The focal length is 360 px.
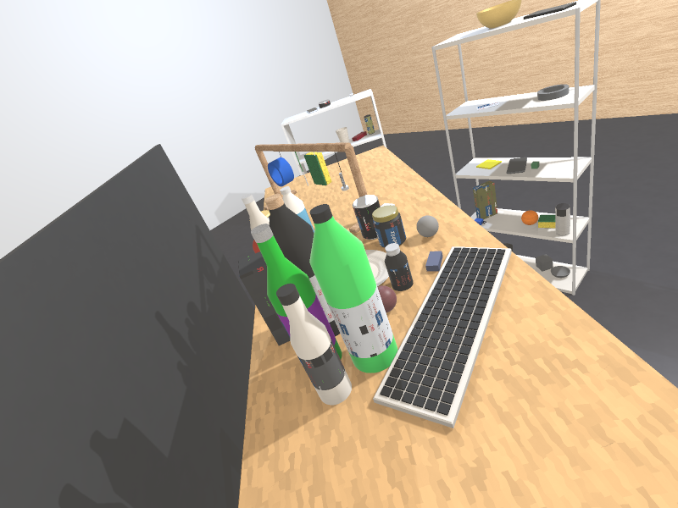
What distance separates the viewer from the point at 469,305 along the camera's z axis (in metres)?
0.69

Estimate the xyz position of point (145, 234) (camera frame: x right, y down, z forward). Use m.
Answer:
(-0.657, -0.068, 1.233)

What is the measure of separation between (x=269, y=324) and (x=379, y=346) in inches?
9.96

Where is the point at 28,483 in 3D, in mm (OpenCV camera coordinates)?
(-511, 377, 598)

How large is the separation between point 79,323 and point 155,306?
0.32 meters

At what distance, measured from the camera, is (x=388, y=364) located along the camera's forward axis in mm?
644

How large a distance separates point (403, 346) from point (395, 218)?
380 millimetres

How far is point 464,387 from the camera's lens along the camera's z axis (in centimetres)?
55.4

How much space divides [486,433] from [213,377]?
109.3 centimetres

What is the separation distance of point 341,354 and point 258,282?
0.21 metres

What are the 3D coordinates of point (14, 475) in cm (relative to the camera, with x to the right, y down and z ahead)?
(-51.9, 35.5, 58.2)

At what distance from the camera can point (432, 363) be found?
60.2 cm

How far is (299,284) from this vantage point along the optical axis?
59.6cm

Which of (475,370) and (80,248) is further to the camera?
(80,248)

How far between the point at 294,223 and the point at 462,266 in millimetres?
386

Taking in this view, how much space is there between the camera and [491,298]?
68.7 centimetres

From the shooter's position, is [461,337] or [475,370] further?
[461,337]

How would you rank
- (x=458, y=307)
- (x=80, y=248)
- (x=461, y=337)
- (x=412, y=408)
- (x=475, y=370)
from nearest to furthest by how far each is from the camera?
(x=412, y=408) → (x=475, y=370) → (x=461, y=337) → (x=458, y=307) → (x=80, y=248)

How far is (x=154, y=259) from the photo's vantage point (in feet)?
4.05

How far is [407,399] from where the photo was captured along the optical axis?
56.2 cm

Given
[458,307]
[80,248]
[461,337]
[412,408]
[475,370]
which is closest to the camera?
[412,408]

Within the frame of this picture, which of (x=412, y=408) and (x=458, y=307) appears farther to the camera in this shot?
(x=458, y=307)

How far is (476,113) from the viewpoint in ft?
4.89
